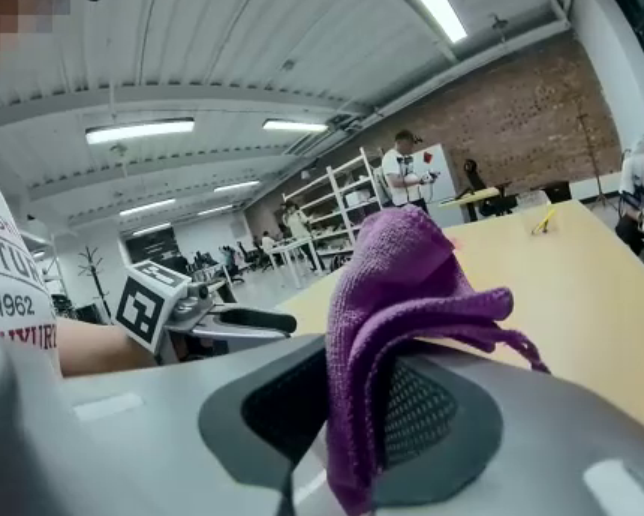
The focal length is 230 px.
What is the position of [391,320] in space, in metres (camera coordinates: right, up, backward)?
(0.025, -0.024, -0.082)

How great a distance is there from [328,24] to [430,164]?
2429 mm

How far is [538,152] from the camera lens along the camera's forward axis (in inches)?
90.59

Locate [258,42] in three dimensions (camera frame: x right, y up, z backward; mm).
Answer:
(-753, 2204, -1745)

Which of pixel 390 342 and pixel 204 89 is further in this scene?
pixel 204 89

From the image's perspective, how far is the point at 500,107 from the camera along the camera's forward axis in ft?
7.976

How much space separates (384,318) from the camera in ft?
0.271

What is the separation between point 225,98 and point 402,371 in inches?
128.72

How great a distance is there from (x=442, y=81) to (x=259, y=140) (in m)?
3.724

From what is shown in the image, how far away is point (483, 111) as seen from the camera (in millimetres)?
2663

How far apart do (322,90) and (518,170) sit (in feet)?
11.424

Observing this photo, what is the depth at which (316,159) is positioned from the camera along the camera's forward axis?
5506mm

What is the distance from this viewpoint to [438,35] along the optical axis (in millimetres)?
1805

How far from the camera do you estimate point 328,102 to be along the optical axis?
11.148 ft

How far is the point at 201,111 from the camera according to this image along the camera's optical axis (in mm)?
2657

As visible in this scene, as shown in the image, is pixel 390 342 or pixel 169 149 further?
pixel 169 149

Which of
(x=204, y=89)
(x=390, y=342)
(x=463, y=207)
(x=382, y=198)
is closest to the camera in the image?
(x=390, y=342)

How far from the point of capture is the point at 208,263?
595.6 cm

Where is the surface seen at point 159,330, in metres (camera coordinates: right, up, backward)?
(-0.159, -0.074, -0.201)

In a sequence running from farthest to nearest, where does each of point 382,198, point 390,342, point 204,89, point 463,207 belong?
point 382,198 → point 463,207 → point 204,89 → point 390,342

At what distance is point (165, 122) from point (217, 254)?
14.126 feet

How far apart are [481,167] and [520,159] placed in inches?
26.04

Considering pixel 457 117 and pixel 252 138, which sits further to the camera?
pixel 252 138
